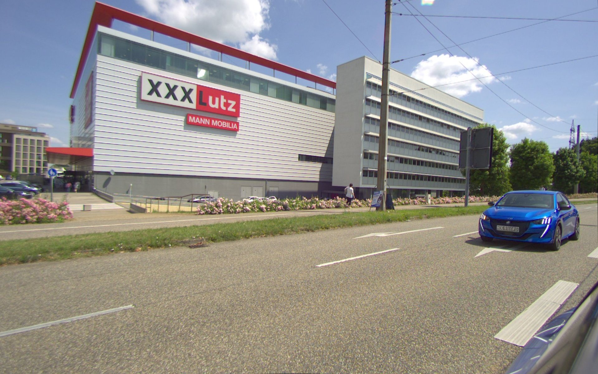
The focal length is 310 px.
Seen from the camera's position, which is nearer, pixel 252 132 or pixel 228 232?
pixel 228 232

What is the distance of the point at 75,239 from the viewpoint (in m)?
6.95

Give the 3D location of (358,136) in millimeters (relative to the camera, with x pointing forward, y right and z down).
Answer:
(60476, 12531, -8718)

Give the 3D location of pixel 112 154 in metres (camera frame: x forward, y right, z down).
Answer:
(48.38, -28.58, -4.42)

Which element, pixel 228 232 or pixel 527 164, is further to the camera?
pixel 527 164

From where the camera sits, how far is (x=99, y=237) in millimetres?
7391

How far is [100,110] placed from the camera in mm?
47226

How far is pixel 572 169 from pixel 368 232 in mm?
52262

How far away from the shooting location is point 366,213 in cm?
1426

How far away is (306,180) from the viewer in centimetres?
7377

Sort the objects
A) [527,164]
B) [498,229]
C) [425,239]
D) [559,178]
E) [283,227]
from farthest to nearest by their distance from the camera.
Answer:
[559,178], [527,164], [283,227], [425,239], [498,229]

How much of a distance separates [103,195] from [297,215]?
35674 mm

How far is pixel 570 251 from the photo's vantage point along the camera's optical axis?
23.7 feet

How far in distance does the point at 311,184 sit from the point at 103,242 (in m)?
68.6

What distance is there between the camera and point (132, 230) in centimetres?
820

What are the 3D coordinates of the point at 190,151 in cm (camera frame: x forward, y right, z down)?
(5606, -1892, -557)

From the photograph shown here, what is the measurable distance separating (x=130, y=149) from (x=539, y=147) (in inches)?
2310

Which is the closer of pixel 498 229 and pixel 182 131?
pixel 498 229

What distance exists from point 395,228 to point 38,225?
1153cm

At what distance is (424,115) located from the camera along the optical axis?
74.2 m

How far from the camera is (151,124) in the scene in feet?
170

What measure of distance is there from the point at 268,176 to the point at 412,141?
109 feet

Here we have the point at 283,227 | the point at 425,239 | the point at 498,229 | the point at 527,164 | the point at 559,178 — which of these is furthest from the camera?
the point at 559,178
